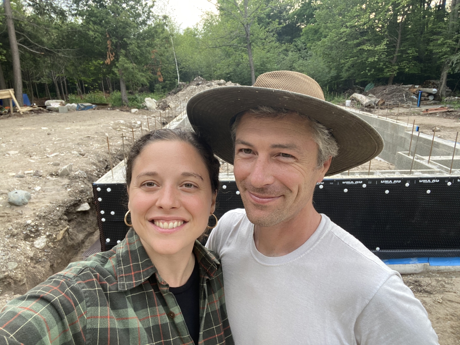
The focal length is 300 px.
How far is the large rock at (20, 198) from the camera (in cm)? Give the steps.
Endpoints: (7, 197), (30, 197)
True span ≈ 37.6 cm
Span in pixels = 30 - 7 = 23 px
Distance from the camera = focal length · true span / span in pixels = 300 · 37.6 / 23 = 490.4 cm
